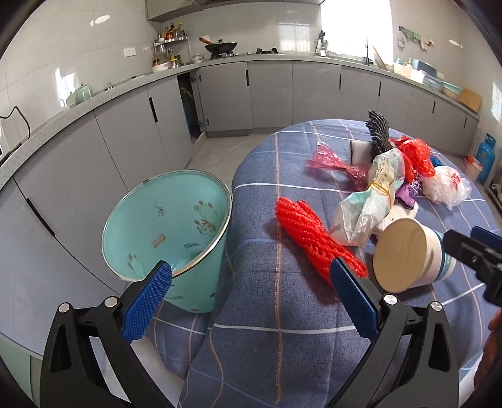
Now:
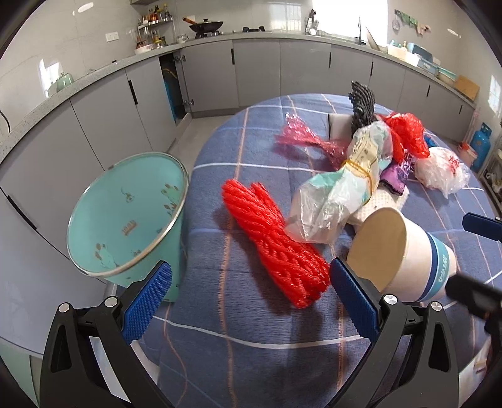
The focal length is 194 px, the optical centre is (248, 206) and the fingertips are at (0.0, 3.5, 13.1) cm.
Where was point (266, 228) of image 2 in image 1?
[314, 236]
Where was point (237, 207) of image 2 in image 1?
[290, 219]
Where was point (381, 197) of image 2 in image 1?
[396, 211]
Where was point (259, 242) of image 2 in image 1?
[309, 247]
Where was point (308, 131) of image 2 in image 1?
[335, 157]
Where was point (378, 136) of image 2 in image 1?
[394, 161]
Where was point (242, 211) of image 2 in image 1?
[295, 222]
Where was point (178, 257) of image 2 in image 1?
[220, 267]
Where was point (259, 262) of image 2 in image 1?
[309, 263]
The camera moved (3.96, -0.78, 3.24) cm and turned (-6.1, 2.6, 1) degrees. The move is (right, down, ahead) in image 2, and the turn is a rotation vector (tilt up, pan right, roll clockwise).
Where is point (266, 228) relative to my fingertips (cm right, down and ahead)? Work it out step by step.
Match in image 1: (314, 236)
Lens distortion: too large to triangulate
Depth ~ 13.6 cm
Right of the camera = (x - centre x) * depth / focal length = (266 - 248) * 13.6 / 194 = 1.3 cm
Down from the camera = (y - centre y) * depth / focal length = (228 - 206) * 13.6 / 194 = 1.5 cm
Offset = (right, down, depth) - fingertips = (1.3, 1.5, 13.6) - (0.0, 3.5, 13.1) = (1.3, -2.0, 0.5) cm
Between the fingers? maybe
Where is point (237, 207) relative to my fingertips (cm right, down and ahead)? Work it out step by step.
Match in image 1: (290, 219)
Lens distortion: small
With the camera's turn undone = (290, 219) rotated by (6.1, -2.6, -1) degrees = (281, 198)
Disparity in x = 281 - 237 = 44 px
Pixels from centre = 281 - 248 = 33 px
Depth = (focal length * move right - pixels from centre * move ahead) / disparity = (194 * 3.96 - 33 * 3.24) / 44 = (768.24 - 106.92) / 44 = 661.32 / 44 = 15.0 cm
Right of the camera = (x - centre x) * depth / focal length = (237 - 248) * 15.0 / 194 = -0.9 cm
Down from the camera = (y - centre y) * depth / focal length = (207 - 206) * 15.0 / 194 = 0.1 cm
Offset = (right, down, depth) - fingertips = (-0.9, 0.1, 15.0) - (0.0, 3.5, 13.1) = (-0.9, -3.4, 1.9) cm
Between the fingers? no
